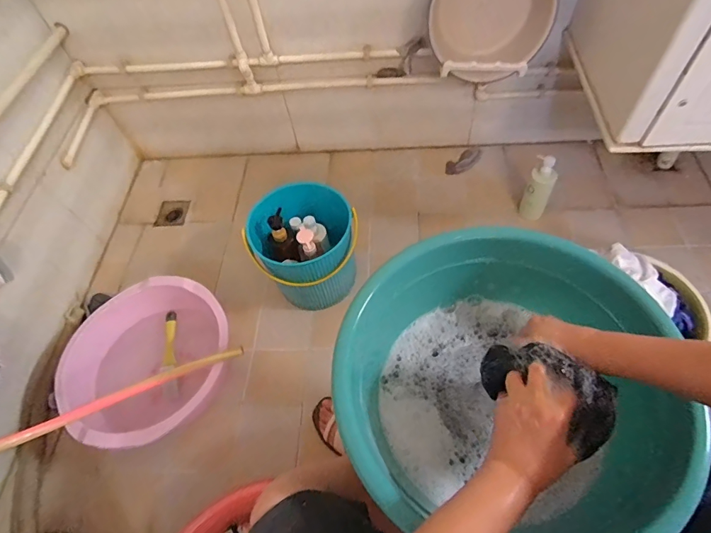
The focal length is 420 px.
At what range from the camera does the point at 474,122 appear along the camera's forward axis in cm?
143.7

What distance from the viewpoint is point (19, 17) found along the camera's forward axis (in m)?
1.08

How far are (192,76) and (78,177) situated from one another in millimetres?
458

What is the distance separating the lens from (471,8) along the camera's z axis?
42.52 inches

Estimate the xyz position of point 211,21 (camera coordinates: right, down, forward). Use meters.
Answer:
(-0.393, -0.672, 1.174)

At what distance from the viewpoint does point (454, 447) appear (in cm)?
58.5

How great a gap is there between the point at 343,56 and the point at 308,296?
697 mm

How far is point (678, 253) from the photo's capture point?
3.846 feet

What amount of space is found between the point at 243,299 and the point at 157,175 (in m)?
0.71

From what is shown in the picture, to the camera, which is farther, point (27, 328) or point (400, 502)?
point (27, 328)

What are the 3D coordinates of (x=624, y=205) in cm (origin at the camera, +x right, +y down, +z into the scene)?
(91.6, -20.6, 138.5)

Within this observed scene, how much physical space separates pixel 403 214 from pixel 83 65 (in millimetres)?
1059

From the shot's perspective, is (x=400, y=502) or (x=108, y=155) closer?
(x=400, y=502)

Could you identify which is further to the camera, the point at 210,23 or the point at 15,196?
the point at 210,23

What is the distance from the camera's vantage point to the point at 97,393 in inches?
39.52

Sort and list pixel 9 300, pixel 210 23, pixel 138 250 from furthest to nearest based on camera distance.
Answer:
pixel 138 250 → pixel 210 23 → pixel 9 300

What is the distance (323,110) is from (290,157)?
20.8cm

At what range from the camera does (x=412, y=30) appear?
1125mm

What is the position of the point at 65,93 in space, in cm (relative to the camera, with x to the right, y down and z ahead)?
(-83.4, -49.7, 124.4)

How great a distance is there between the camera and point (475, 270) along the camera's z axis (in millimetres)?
678

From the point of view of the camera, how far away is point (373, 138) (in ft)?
4.92

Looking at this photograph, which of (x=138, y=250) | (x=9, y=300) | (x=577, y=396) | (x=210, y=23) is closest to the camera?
(x=577, y=396)

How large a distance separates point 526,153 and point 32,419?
1.65m
